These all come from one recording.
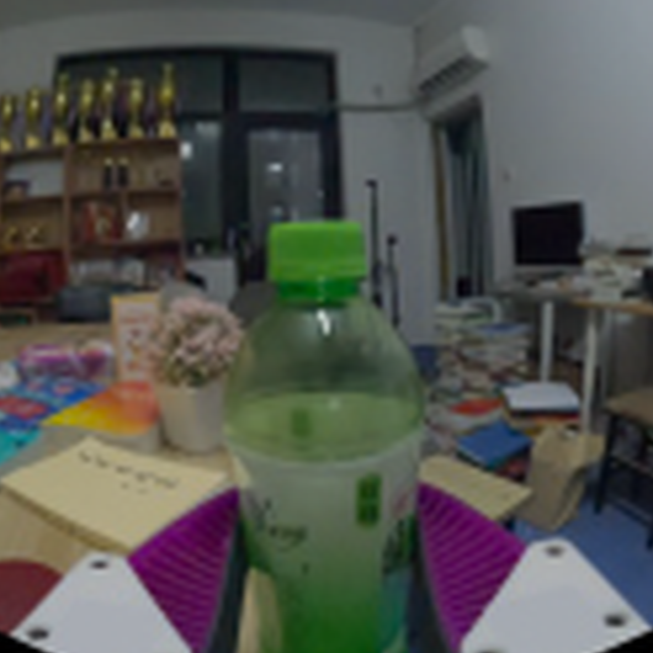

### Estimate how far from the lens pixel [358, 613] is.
0.11 meters

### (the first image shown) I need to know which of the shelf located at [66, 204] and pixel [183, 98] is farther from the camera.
pixel [183, 98]

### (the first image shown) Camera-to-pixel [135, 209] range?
3.00 meters

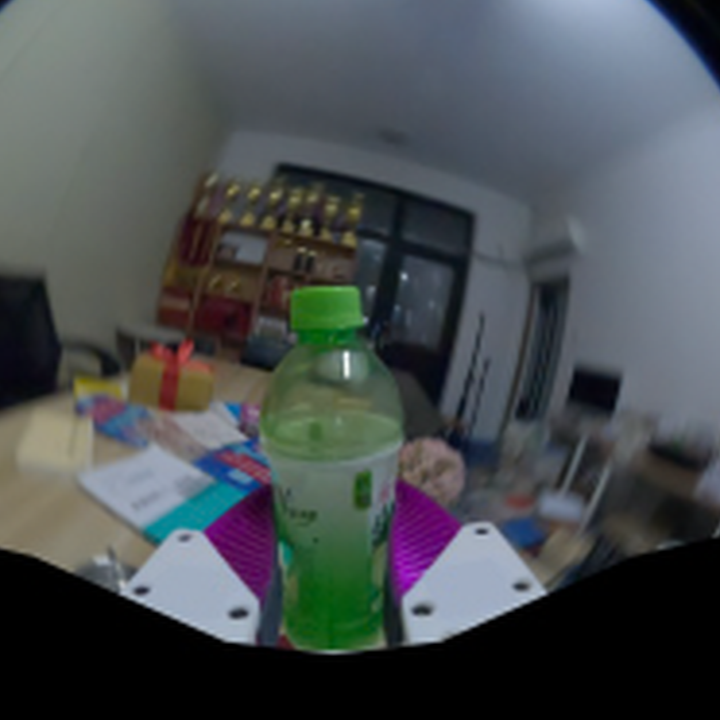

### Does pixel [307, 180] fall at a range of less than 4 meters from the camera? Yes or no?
yes

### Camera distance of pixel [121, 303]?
2.19 meters

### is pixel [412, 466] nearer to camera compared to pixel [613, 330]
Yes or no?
yes

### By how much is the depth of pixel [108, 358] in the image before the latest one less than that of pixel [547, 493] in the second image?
1.04 meters

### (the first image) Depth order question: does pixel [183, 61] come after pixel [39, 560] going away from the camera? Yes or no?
yes

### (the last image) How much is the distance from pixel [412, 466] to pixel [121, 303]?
2.69 meters

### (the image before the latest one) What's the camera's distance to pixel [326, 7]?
3.18 meters

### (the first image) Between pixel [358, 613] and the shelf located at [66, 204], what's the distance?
3.21 meters

